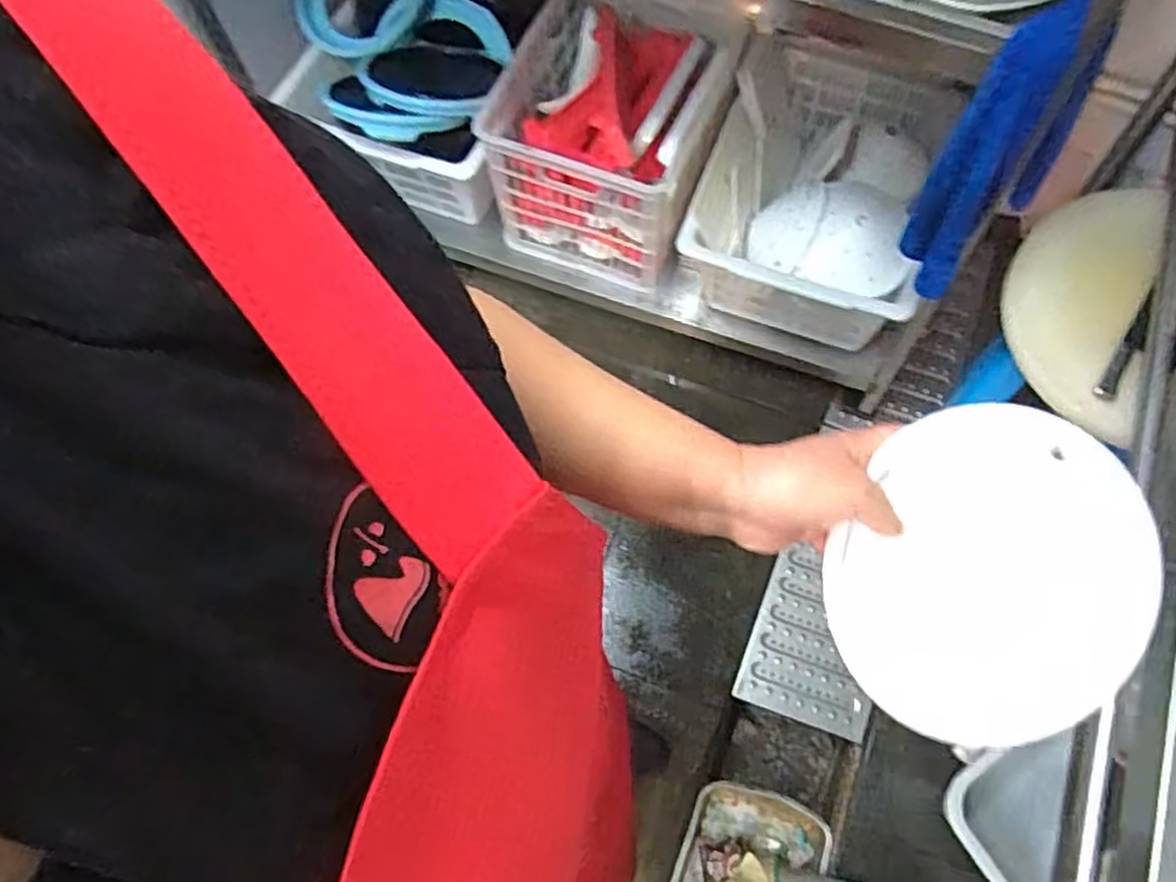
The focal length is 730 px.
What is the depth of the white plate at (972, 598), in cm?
44.5
